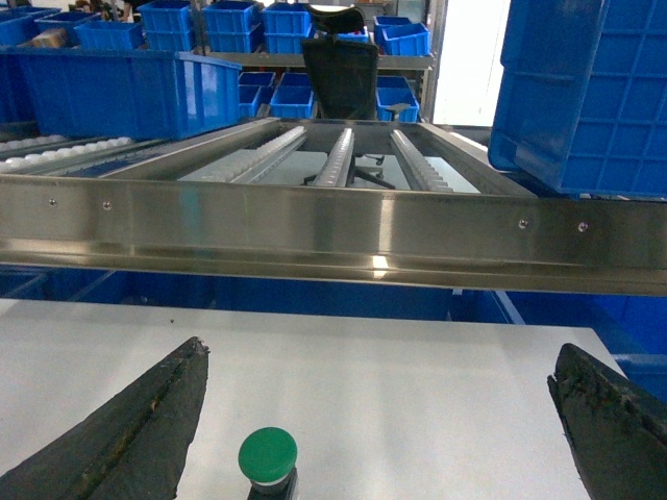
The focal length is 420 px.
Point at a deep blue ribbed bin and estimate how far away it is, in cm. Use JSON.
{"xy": [179, 96], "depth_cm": 87.8}
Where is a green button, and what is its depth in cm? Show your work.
Location: (267, 453)
Edge pixels: (239, 455), (296, 455)
Size in pixels = 296 − 239 = 57 px
Physical size ≈ 3.6 cm
Depth = focal length × physical size ÷ size in pixels = 420 × 3.6 ÷ 57 = 26.5 cm
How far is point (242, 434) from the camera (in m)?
0.364
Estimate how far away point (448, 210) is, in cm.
39.7
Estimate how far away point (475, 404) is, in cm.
39.8
